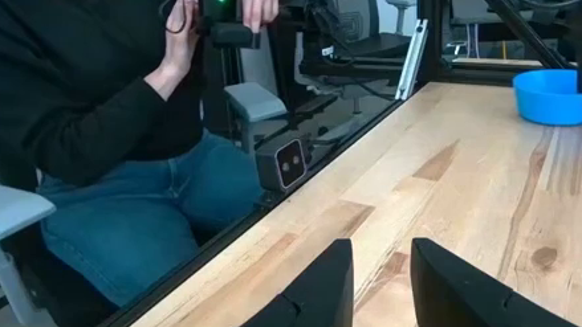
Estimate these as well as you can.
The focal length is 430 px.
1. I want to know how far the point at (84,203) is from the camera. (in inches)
Close to 26.2 inches.
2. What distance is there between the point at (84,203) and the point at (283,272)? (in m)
approx 0.430 metres
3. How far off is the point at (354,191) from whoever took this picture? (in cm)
Around 46.0 centimetres.
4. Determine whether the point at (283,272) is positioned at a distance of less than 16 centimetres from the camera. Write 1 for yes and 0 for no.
0
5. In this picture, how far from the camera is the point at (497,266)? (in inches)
I'd say 12.5 inches.
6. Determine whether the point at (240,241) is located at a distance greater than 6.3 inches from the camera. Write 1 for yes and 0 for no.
1
